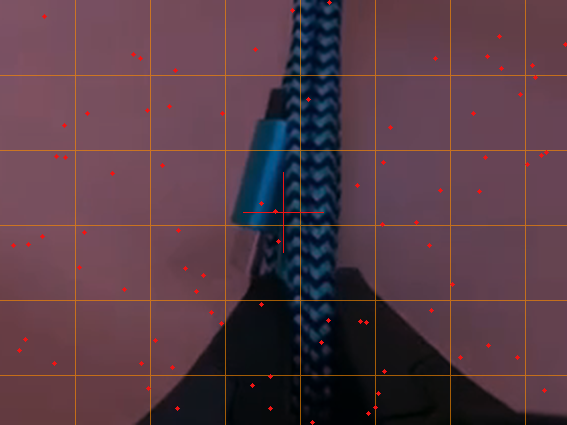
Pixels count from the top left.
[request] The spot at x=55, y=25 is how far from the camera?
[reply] 13.9 centimetres
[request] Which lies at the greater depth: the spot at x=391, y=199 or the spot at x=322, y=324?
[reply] the spot at x=391, y=199
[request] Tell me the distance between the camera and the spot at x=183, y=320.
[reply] 12.2 centimetres
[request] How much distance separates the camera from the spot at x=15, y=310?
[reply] 12.8 centimetres
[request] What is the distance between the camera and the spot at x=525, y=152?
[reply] 11.8 centimetres
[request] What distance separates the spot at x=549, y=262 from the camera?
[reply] 11.4 centimetres
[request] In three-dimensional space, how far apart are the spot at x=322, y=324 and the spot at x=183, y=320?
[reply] 4.5 centimetres
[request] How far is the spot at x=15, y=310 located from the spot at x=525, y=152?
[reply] 10.2 centimetres
